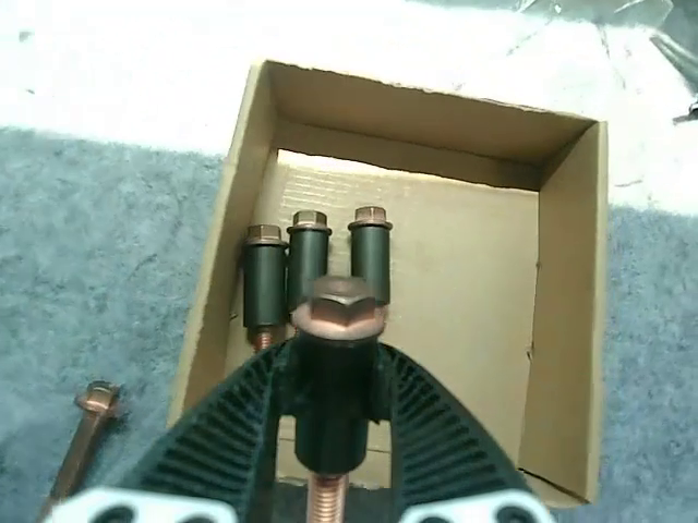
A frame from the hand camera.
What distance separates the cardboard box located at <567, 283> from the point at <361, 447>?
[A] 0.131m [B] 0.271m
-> [A]
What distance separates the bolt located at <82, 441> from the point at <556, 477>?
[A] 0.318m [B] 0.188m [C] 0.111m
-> [B]
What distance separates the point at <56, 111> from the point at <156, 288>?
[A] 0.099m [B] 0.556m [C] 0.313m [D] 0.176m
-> [A]
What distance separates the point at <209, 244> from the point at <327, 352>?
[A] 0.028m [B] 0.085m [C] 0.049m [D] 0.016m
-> [B]
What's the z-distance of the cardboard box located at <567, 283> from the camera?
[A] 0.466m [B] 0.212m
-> [B]
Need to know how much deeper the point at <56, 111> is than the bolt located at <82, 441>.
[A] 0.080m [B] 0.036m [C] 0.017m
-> [B]
